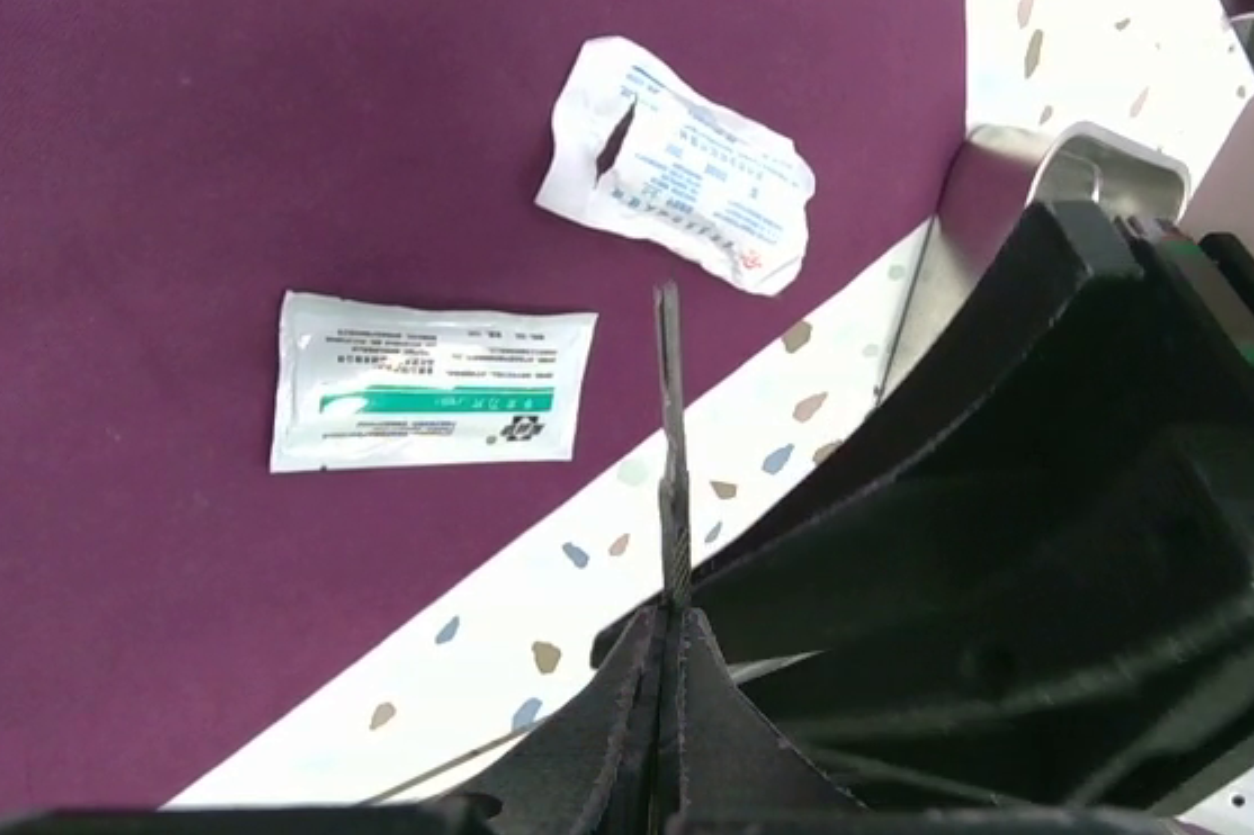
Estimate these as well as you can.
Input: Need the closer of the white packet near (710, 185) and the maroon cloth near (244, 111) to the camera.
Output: the maroon cloth
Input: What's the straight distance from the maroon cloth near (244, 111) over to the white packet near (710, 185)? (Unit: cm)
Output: 13.3 cm
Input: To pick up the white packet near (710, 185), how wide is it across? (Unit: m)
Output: 0.045 m
